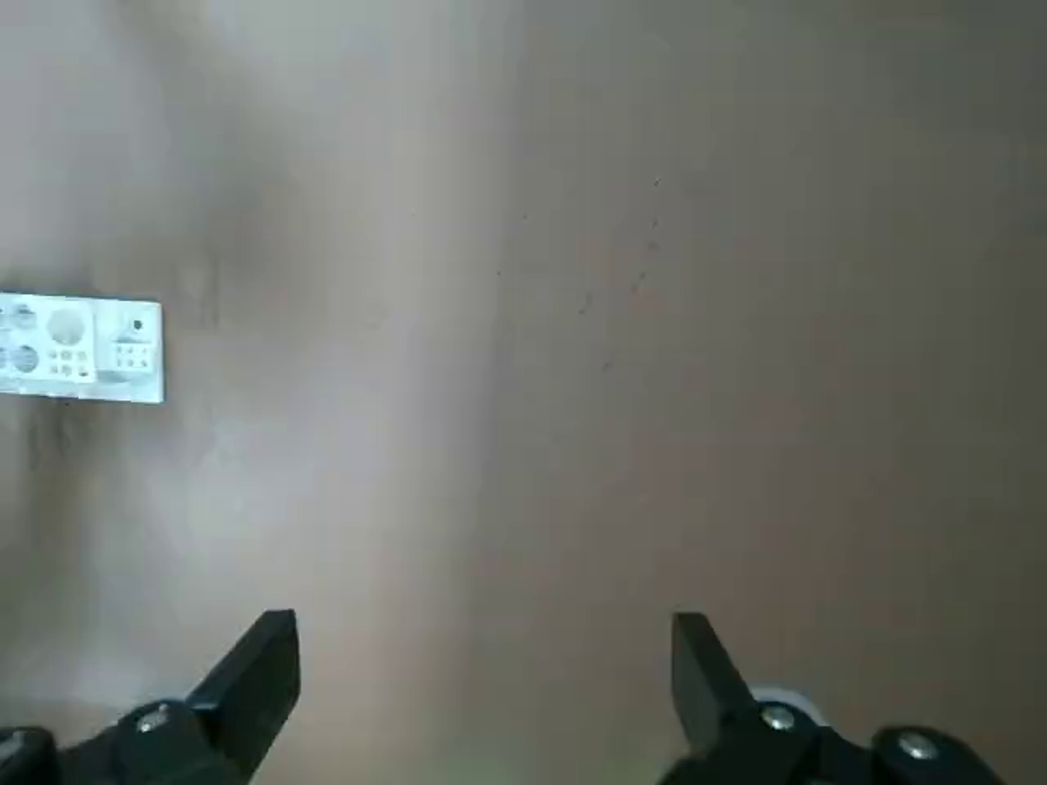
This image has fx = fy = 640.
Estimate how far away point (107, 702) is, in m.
0.679
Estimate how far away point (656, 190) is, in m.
0.571
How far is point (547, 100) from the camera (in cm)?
56.8
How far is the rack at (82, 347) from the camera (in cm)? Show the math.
Actual size ≈ 10.0 cm
Opposite edges: (79, 397), (85, 298)
Apparent size = √((85 − 79)² + (397 − 298)²) = 99 px
Depth = focal length × actual size / apparent size = 640 × 10.0 / 99 = 64.6 cm
